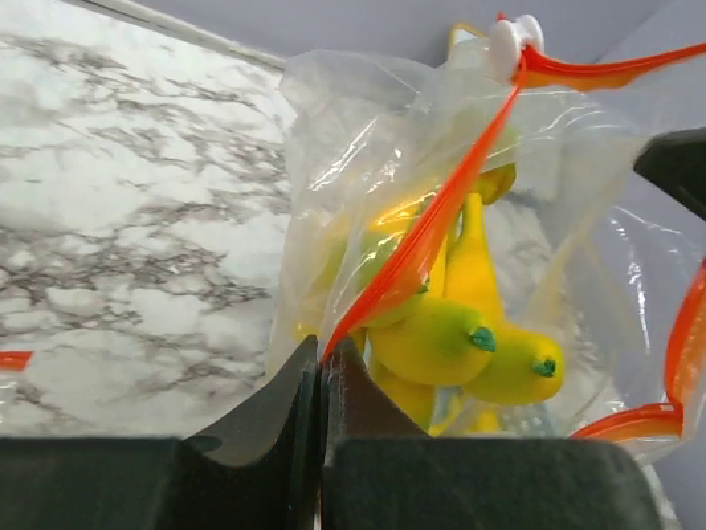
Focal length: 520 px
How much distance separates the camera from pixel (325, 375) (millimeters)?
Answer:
Approximately 110 millimeters.
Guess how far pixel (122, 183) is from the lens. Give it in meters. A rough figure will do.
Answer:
Its depth is about 0.46 meters.
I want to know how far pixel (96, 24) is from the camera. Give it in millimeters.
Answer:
Pixel (96, 24) sits about 534 millimeters away.
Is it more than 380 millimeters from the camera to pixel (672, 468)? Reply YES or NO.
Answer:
YES
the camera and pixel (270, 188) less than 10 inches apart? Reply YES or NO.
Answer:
NO
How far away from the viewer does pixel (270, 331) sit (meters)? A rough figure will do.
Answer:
About 0.47 meters from the camera.
